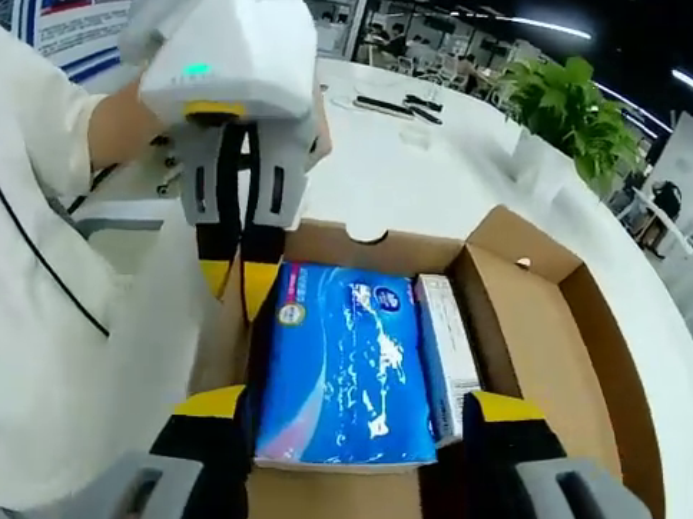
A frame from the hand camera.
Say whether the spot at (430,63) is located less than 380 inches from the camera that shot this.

yes

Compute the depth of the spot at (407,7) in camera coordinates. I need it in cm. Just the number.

353.8

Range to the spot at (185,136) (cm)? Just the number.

14.2

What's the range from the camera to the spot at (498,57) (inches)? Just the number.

150.9

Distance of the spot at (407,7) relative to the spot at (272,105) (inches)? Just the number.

211.8

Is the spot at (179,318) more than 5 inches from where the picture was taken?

yes

